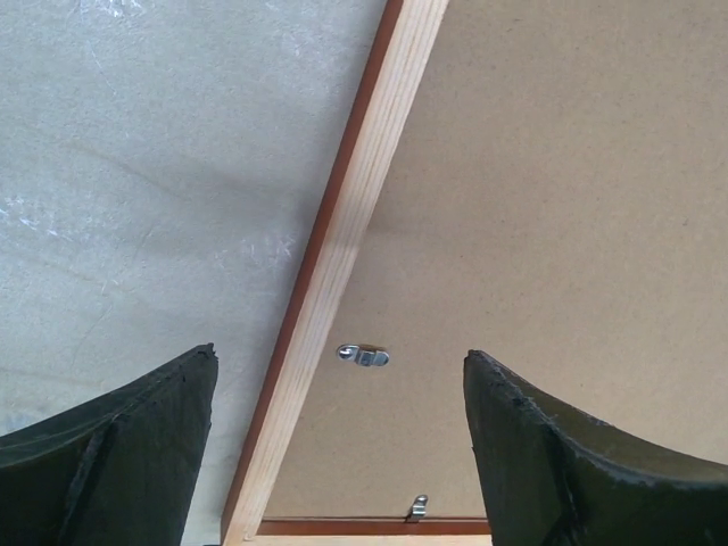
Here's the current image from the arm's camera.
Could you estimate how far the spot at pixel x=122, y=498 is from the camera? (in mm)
Around 87 millimeters.

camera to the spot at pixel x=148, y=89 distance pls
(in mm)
155 millimeters.

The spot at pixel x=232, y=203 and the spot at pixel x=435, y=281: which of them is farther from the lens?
The spot at pixel x=435, y=281 is the farther one.

